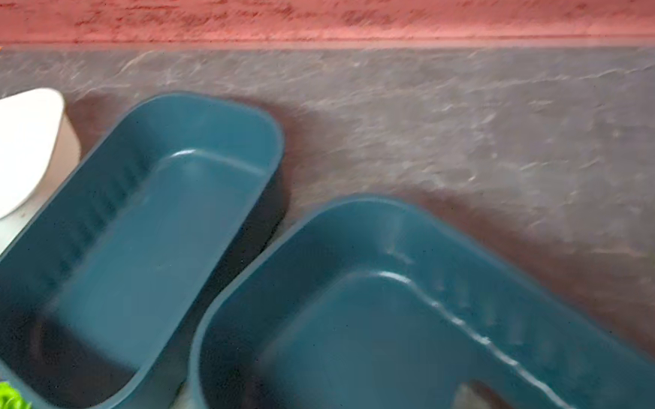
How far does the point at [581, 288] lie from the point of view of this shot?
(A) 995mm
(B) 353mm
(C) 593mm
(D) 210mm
B
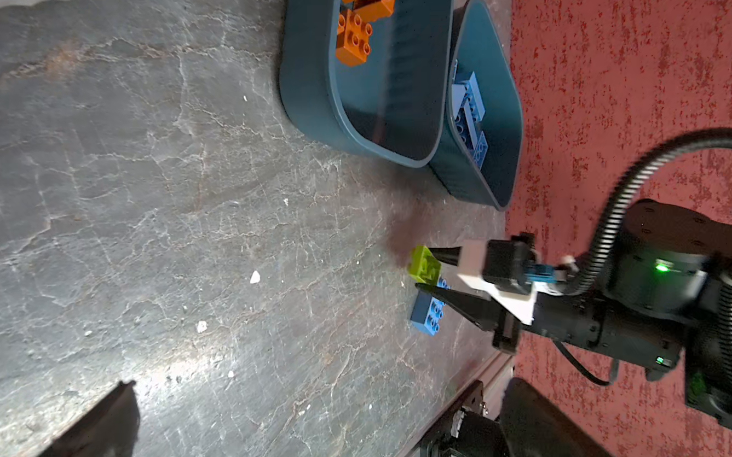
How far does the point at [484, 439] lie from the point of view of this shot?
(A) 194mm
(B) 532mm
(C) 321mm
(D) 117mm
B
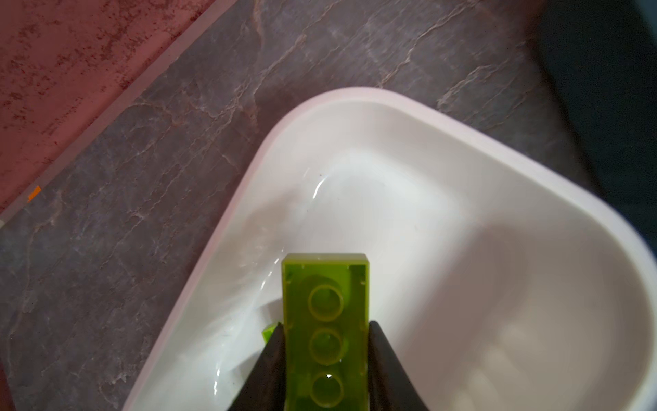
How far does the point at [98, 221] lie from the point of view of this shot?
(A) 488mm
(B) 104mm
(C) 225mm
C
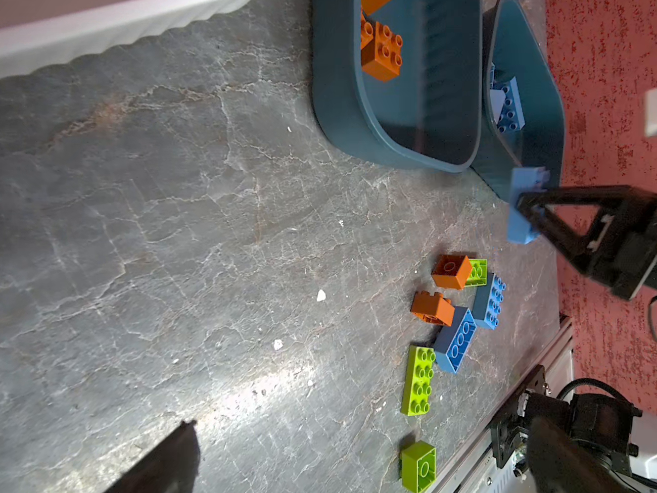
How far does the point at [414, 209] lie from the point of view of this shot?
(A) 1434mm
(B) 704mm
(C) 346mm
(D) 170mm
C
